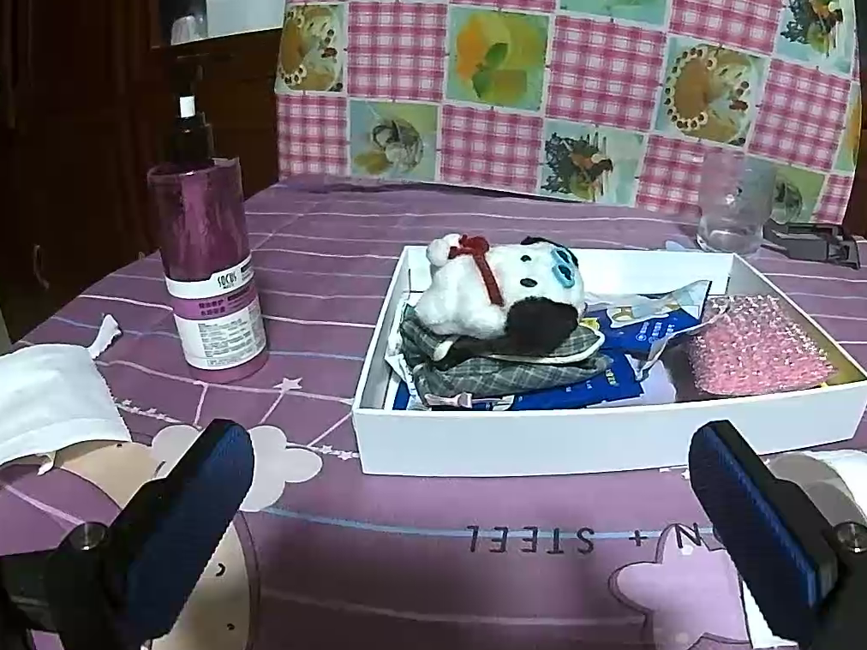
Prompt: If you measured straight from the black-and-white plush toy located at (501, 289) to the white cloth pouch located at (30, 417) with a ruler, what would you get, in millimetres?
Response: 275 millimetres

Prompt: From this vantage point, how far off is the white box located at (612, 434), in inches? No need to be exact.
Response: 9 inches

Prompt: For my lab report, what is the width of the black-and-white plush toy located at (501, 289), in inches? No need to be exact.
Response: 2 inches

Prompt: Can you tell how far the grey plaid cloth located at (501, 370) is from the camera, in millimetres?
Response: 250 millimetres

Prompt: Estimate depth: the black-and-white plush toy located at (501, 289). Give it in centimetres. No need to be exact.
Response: 24 centimetres

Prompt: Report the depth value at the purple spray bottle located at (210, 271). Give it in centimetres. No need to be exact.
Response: 27 centimetres

